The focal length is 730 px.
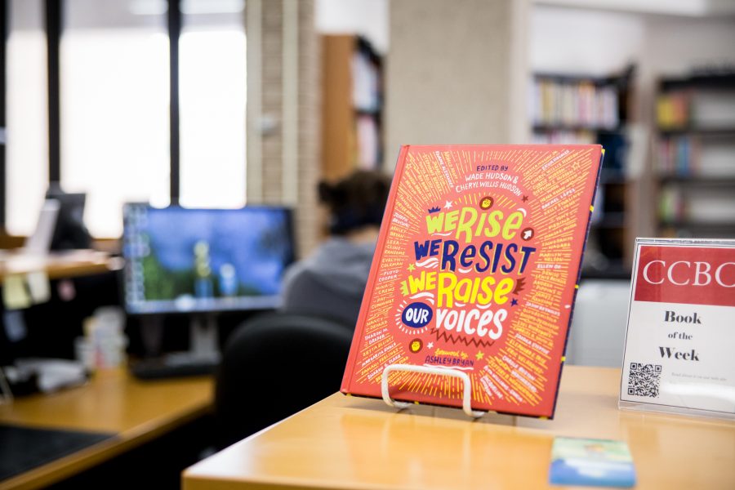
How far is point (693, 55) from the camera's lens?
6531 millimetres

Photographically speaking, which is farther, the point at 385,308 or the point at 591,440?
the point at 385,308

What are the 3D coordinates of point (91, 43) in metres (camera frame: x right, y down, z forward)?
(-2.02, -1.48, 5.37)

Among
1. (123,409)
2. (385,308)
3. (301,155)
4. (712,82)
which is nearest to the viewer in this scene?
(385,308)

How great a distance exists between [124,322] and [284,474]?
2.14 metres

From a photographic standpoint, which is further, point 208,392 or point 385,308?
point 208,392

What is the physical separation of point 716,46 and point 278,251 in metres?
5.51

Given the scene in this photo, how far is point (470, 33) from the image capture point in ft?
6.98

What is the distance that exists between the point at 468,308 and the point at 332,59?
363 centimetres

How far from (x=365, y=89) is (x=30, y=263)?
2.74 meters

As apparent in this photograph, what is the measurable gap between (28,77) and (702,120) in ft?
17.9

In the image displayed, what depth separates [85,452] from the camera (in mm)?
1530

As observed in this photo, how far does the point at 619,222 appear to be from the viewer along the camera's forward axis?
20.3 ft

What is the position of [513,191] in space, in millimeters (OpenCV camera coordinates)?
(138, -51, 691)

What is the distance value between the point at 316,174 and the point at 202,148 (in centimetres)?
118

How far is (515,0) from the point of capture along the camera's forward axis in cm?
214

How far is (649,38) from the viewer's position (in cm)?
658

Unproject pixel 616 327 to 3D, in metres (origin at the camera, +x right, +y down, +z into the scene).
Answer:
(0.79, 0.26, 2.33)

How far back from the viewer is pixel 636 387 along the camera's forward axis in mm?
687

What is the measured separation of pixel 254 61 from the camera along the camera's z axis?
3998mm

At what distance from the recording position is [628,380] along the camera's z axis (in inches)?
27.1

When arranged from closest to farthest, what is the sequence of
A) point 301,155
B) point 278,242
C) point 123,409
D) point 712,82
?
1. point 123,409
2. point 278,242
3. point 301,155
4. point 712,82

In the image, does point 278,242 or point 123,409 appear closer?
point 123,409
